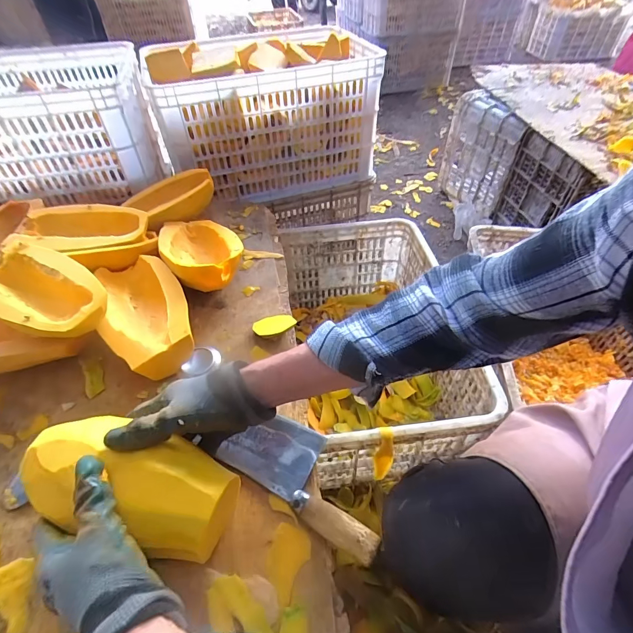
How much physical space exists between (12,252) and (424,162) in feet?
5.23

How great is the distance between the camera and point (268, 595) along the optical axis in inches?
13.66

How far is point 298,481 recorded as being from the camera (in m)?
0.41

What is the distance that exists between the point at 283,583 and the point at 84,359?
1.279 feet

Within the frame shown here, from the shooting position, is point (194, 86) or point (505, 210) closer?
point (194, 86)

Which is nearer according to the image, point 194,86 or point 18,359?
point 18,359

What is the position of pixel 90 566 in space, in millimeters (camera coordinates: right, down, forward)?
(-160, 177, 260)

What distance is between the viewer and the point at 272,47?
97.8cm

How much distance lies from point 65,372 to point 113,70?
0.85 m

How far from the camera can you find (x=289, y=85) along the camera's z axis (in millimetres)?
792

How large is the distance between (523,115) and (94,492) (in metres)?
1.36

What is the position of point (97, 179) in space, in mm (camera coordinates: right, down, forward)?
(-472, -296, 792)

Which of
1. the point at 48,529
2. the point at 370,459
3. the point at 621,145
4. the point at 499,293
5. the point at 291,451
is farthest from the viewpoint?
the point at 621,145

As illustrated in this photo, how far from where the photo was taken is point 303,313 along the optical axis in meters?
1.04

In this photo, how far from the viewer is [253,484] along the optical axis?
415 millimetres

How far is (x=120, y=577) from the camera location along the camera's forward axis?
262 mm

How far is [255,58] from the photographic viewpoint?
99.6 cm

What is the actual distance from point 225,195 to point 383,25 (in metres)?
2.18

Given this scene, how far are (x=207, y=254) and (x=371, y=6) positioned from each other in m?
2.34

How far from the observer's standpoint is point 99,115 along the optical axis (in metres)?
0.72

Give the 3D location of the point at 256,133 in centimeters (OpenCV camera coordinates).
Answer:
(-13.6, -41.7, 83.5)

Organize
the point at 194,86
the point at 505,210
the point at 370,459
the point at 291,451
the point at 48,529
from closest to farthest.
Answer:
the point at 48,529 → the point at 291,451 → the point at 370,459 → the point at 194,86 → the point at 505,210
